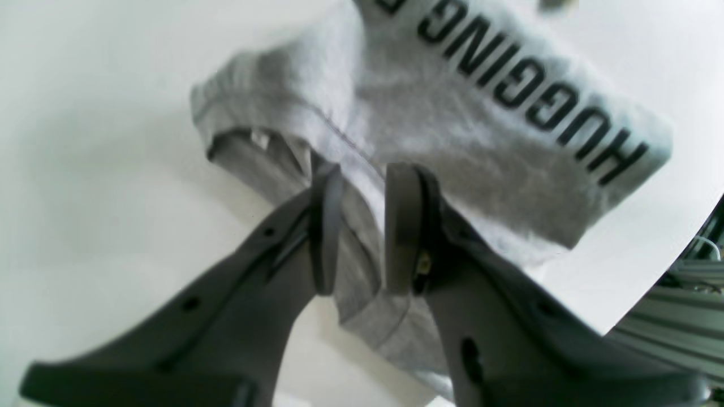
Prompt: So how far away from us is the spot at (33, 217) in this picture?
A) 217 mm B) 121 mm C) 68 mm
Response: A)

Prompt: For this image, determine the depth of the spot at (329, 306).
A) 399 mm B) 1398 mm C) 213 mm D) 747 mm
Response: C)

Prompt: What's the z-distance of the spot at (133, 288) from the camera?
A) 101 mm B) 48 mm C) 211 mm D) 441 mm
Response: C)

